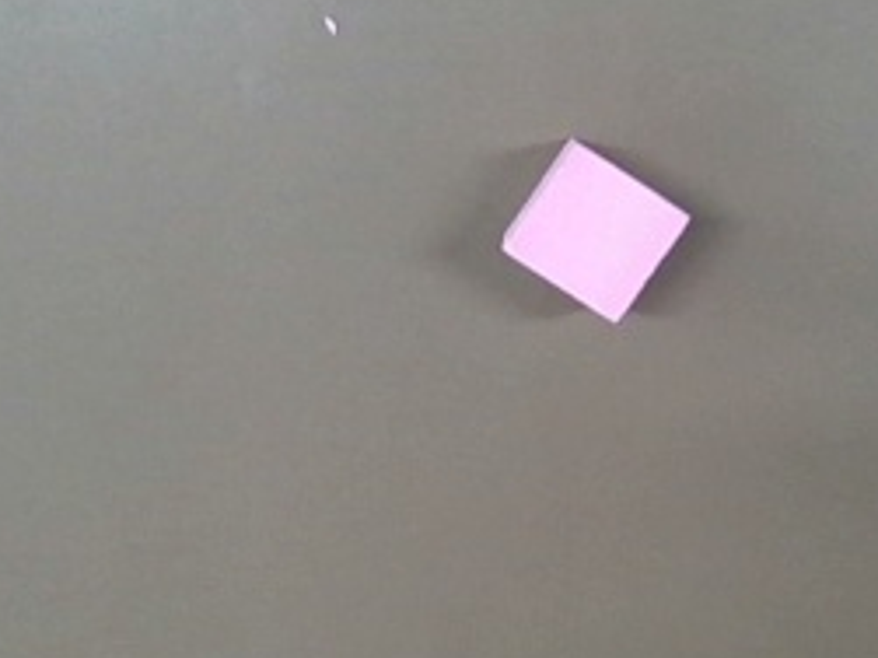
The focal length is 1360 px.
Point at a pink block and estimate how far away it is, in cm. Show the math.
Position in the image: (592, 232)
Endpoints: (536, 192), (652, 270)
Span in pixels = sqrt((652 - 536)**2 + (270 - 192)**2) = 140 px
Physical span ~ 6.3 cm
Distance = focal length * physical span / span in pixels = 1360 * 6.3 / 140 = 61.2 cm
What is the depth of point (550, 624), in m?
0.703
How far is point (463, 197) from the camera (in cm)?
67.1
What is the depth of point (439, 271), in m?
0.677
